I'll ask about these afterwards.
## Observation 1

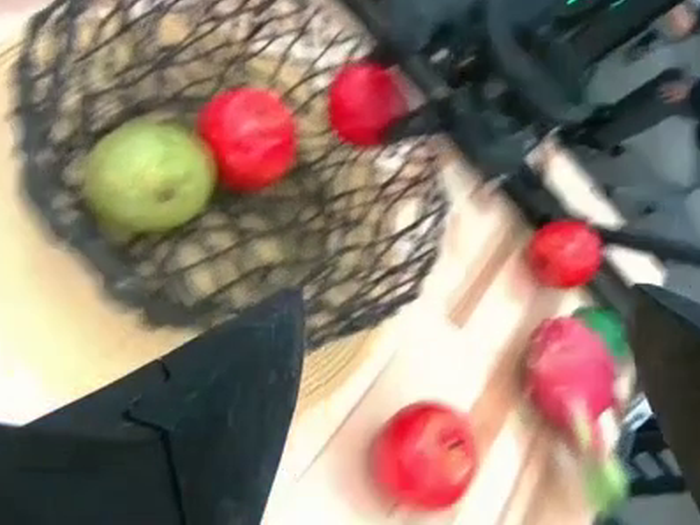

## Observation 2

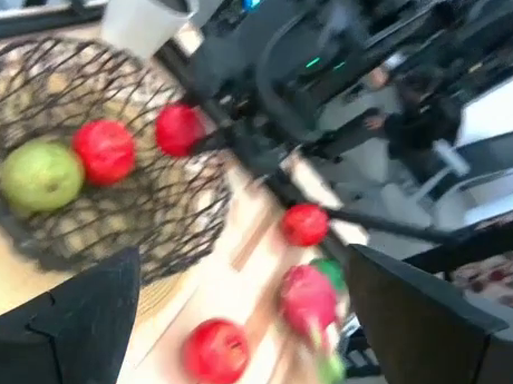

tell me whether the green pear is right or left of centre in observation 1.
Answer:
left
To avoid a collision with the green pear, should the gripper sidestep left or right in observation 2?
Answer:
right
